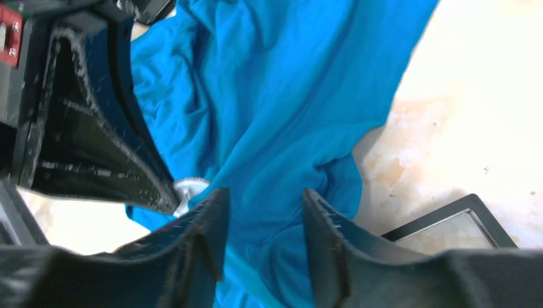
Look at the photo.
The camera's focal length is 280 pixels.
- What's the distance from my viewpoint to the surface at (514,262)?
- about 0.033 meters
- Measure how far the surface at (210,294) and the surface at (361,70) are from each other.
- about 0.204 meters
- Is the surface at (405,258) or the surface at (361,70) the nearer one?
- the surface at (405,258)
- Straight-line distance, the surface at (401,200) to the surface at (405,258)?
- about 0.149 meters
- Need depth of the surface at (461,59) from the camera.
- about 0.205 meters
- how far apart the surface at (514,262) and the surface at (451,113)
- about 0.198 meters
- Which of the two, the surface at (210,294) or the surface at (451,113), is further from the camera?
- the surface at (451,113)
- How far is the surface at (401,200) from me, looking through this camera?
- about 0.196 meters
